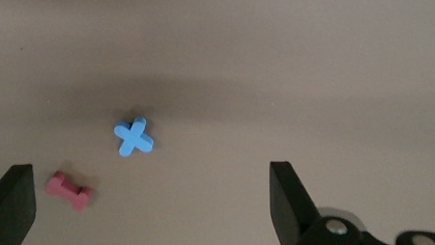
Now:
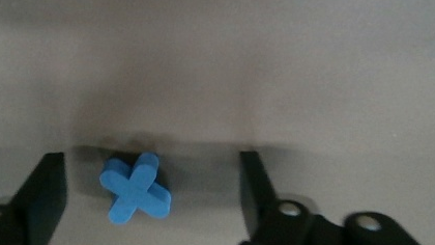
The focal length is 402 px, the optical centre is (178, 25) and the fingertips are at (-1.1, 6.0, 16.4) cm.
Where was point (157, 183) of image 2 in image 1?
[145, 133]
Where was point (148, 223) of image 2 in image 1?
[141, 155]
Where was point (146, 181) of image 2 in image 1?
[139, 131]
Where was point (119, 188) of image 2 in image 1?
[124, 135]
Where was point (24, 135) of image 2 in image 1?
[72, 106]
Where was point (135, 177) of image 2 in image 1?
[133, 129]
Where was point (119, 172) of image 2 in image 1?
[124, 126]
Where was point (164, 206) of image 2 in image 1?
[149, 145]
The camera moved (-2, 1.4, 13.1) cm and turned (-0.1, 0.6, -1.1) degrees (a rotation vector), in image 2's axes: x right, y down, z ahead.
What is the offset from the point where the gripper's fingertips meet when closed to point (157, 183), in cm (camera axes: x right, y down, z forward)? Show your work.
Match in image 1: (145, 133)
Lens distortion: small
Corrected for the turn = (145, 133) rotated by (0.1, -0.6, 1.1) degrees = (139, 132)
Shift in y = 132 - 183 = -51 px
Pixels from centre = 132 - 25 = 107 px
Depth = (focal length * move down - pixels from centre * move ahead) / shift = (402 * 1.4 - 107 * 13.1) / (-51) = (562.8 - 1401.7) / (-51) = -838.9 / (-51) = 16.4 cm
Right of the camera = (x - centre x) * depth / focal length = (157 - 178) * 16.4 / 402 = -0.9 cm
Down from the camera = (y - centre y) * depth / focal length = (183 - 25) * 16.4 / 402 = 6.4 cm
Offset = (right, down, depth) - fingertips = (-0.9, 6.4, 16.4) - (-1.1, 6.0, 16.4) = (0.2, 0.4, 0.0) cm
Is that point where the fingertips would close? yes
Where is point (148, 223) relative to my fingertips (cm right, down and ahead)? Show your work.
Match in image 1: (141, 155)
Lens distortion: small
Corrected for the turn = (141, 155) rotated by (0.1, -0.6, 1.1) degrees = (134, 154)
Shift in y = 154 - 223 = -69 px
Pixels from centre = 154 - 25 = 129 px
Depth = (focal length * move down - pixels from centre * move ahead) / shift = (402 * 1.4 - 129 * 13.1) / (-69) = (562.8 - 1689.9) / (-69) = -1127.1 / (-69) = 16.3 cm
Right of the camera = (x - centre x) * depth / focal length = (148 - 178) * 16.3 / 402 = -1.2 cm
Down from the camera = (y - centre y) * depth / focal length = (223 - 25) * 16.3 / 402 = 8.0 cm
Offset = (right, down, depth) - fingertips = (-1.2, 8.0, 16.3) - (-1.1, 6.0, 16.4) = (-0.1, 2.0, -0.1) cm
Is that point where the fingertips would close? no
